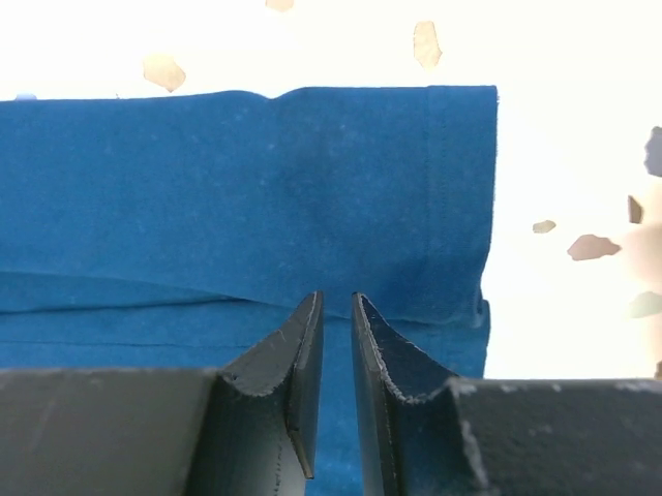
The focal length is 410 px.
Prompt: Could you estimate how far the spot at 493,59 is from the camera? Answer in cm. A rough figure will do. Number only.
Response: 16

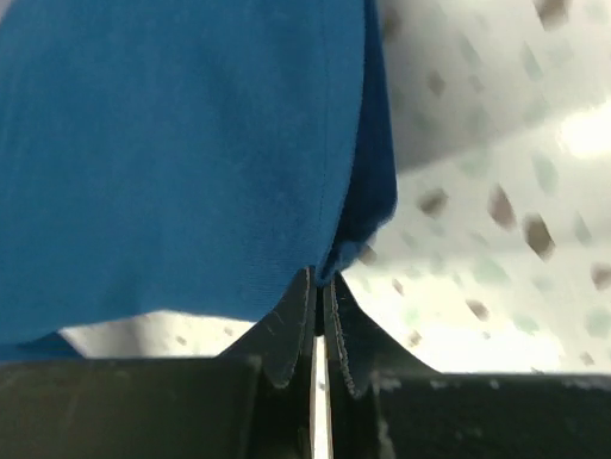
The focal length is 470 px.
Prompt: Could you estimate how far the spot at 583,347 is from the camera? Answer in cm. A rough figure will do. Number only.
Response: 22

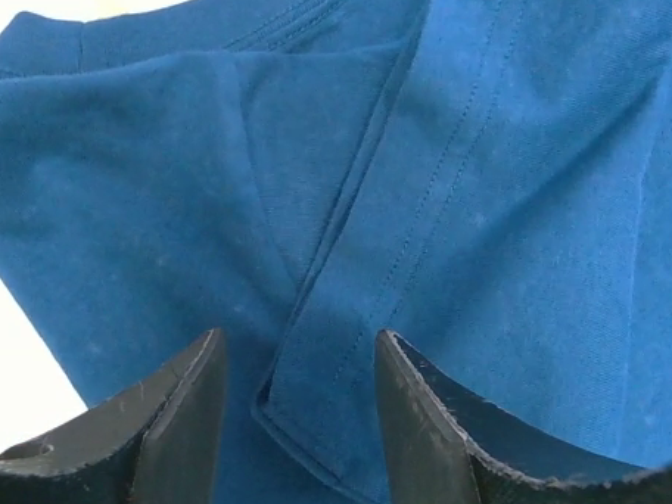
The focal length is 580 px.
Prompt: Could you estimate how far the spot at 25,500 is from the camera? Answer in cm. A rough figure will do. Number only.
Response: 4

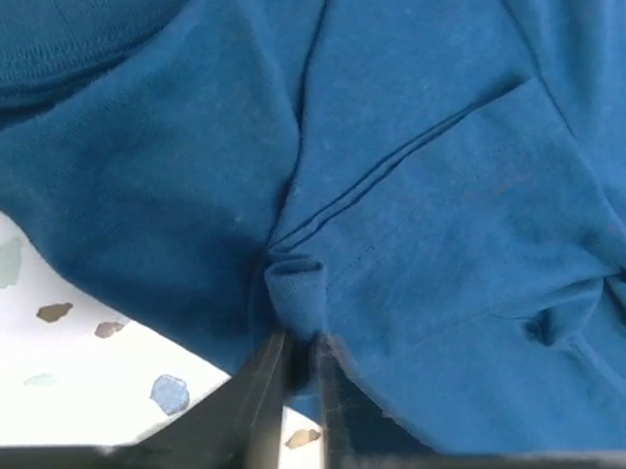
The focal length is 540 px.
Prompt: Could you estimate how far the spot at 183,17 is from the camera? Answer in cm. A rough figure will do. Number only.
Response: 14

